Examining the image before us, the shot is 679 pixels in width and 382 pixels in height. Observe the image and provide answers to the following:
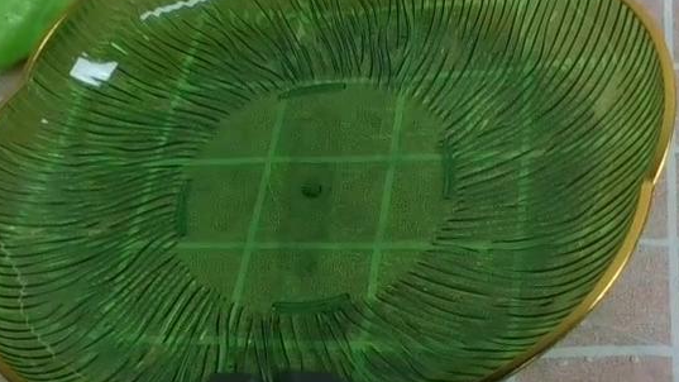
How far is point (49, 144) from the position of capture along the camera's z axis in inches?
16.74

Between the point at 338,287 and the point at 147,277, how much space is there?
71 mm

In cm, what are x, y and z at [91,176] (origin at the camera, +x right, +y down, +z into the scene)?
(-9.4, -0.5, 42.9)

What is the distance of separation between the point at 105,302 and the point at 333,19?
0.149 m

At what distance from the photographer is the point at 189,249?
413mm

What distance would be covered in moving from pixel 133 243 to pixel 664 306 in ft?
0.603

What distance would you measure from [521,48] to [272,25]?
0.327ft

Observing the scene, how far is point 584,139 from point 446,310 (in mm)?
76

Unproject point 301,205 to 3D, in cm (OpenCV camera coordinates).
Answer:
(-1.4, 0.5, 41.5)

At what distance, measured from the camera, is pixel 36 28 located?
18.93 inches

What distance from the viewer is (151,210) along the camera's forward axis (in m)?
0.426

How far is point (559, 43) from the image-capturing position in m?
0.417

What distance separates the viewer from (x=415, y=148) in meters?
0.419

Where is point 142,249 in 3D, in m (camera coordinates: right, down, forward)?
(-0.072, 0.022, 0.417)

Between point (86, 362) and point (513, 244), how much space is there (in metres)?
0.147

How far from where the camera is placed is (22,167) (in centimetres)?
41.6

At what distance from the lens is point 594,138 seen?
0.389 meters

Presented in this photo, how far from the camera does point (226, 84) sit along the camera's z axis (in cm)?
45.6
